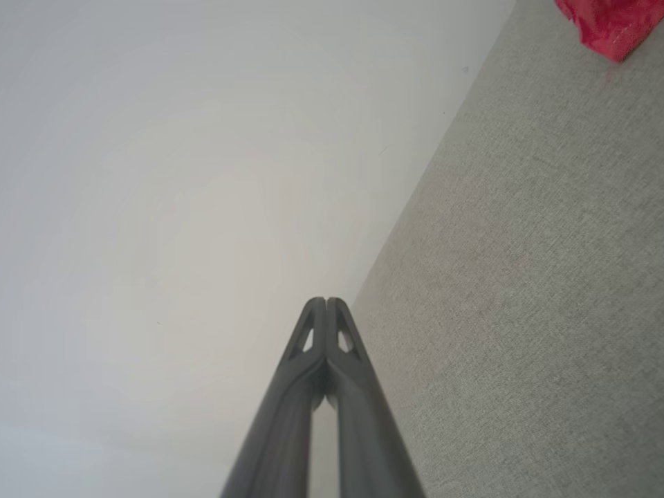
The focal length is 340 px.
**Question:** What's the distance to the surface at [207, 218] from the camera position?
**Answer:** Looks like 0.617 meters.

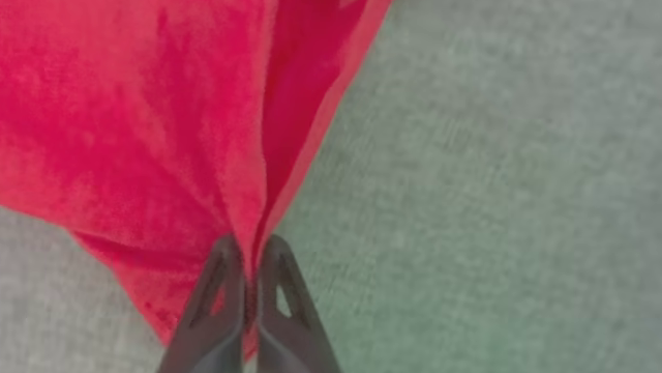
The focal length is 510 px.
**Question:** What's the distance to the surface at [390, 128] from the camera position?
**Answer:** Looks like 0.117 meters.

